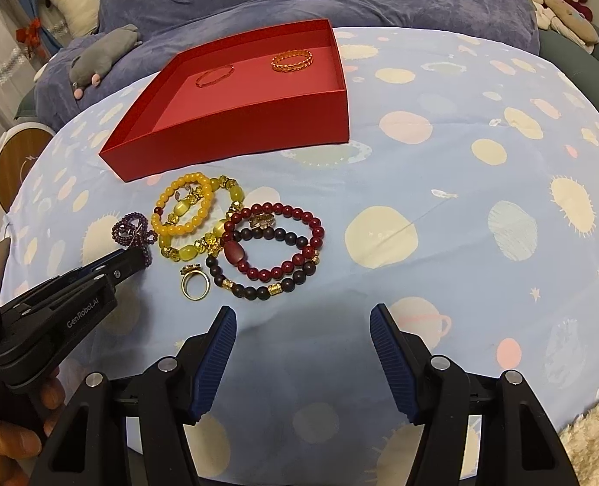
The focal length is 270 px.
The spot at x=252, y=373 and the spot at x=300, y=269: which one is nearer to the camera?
The spot at x=252, y=373.
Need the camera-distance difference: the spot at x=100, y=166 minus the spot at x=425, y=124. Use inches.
3.0 inches.
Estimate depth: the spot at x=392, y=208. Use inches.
6.8 inches.
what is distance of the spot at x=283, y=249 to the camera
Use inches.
6.8 inches.
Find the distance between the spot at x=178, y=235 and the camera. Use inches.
7.7 inches.
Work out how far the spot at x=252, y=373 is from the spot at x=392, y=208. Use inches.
5.4 inches.
